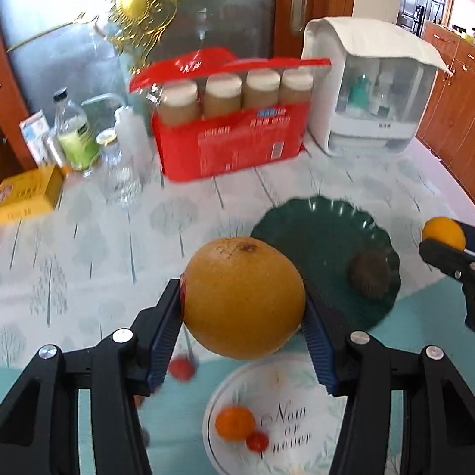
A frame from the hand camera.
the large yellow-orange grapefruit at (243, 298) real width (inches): 1.8
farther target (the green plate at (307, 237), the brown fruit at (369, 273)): green plate
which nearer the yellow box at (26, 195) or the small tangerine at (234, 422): small tangerine
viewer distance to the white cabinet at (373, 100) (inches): 17.5
